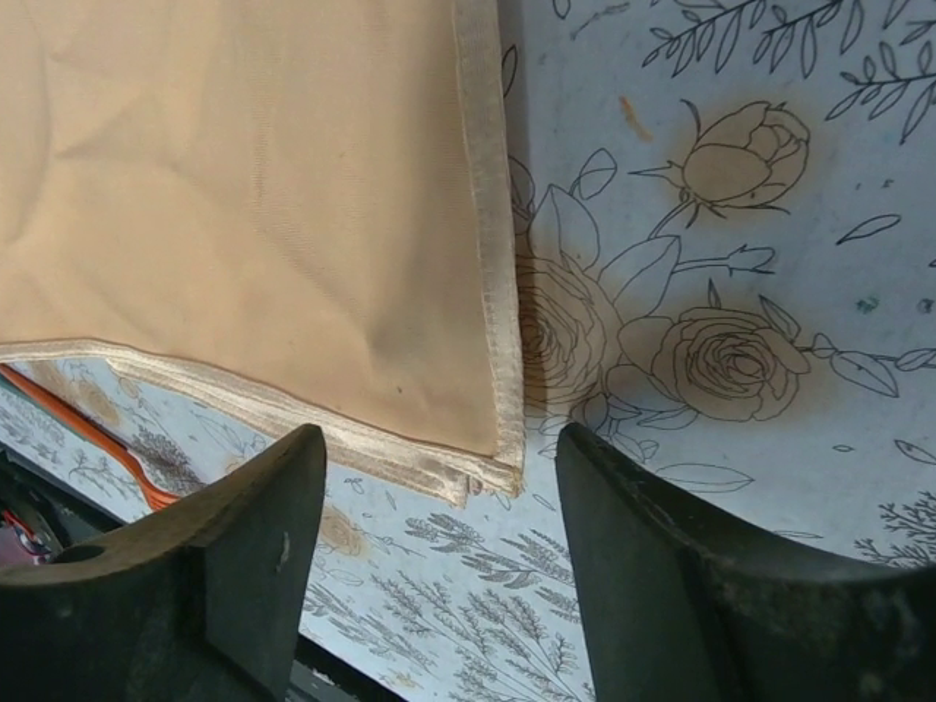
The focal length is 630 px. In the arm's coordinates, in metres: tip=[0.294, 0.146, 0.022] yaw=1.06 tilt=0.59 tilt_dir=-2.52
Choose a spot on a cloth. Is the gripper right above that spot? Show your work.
Cloth: at (202, 171)
Spot straight below the gripper: (468, 404)
Error right in the image ~ -0.082 m
Error up in the image ~ 0.044 m
Image right, in the arm's axes = (cos(yaw), sin(yaw)) = (cos(1.06), sin(1.06)) = (0.489, 0.872)
Image up, in the arm's axes = (-sin(yaw), cos(yaw)) = (-0.872, 0.489)
Move = error right * image right + error up * image up = -0.082 * (0.489, 0.872) + 0.044 * (-0.872, 0.489) = (-0.078, -0.050) m
New position = tip + move = (0.294, 0.146) + (-0.078, -0.050) = (0.216, 0.096) m
Length of the move = sqrt((-0.078)**2 + (-0.050)**2) = 0.093 m
Lined up (within 0.02 m)? 0.093 >= 0.02, so no
